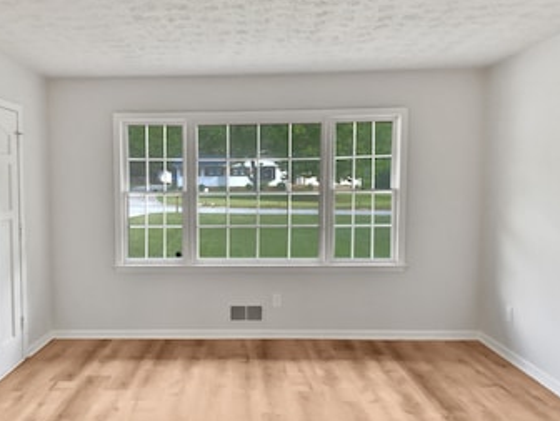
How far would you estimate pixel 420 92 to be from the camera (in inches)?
239

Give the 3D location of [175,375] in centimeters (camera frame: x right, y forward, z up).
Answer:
(-81, 487, -129)

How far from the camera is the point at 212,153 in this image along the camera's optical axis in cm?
615

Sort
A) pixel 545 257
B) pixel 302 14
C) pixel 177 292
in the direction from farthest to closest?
pixel 177 292 > pixel 545 257 > pixel 302 14

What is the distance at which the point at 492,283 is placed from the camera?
5.79m

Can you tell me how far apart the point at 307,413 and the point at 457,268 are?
8.57ft

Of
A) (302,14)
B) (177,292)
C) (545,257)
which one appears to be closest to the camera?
(302,14)

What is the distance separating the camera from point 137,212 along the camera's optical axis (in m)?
6.13

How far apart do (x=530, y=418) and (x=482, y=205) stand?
2.47 metres

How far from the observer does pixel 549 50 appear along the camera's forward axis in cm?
480

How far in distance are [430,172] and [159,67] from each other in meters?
2.61

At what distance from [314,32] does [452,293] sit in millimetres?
2932

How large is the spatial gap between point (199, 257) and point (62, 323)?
1.46 m

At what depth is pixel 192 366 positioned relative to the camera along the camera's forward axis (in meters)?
5.10

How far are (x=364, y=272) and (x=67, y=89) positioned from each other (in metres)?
3.24

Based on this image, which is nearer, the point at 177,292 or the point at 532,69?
the point at 532,69

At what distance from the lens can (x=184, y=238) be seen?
6.09 meters

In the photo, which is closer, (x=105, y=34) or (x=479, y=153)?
(x=105, y=34)

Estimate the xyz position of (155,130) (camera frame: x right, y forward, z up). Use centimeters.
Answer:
(-118, 616, 74)

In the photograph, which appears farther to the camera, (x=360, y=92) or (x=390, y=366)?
(x=360, y=92)

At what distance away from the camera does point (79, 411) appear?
4035 mm

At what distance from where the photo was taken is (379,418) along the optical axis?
400 centimetres

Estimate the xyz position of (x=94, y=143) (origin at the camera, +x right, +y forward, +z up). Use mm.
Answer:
(-1741, 6063, 613)
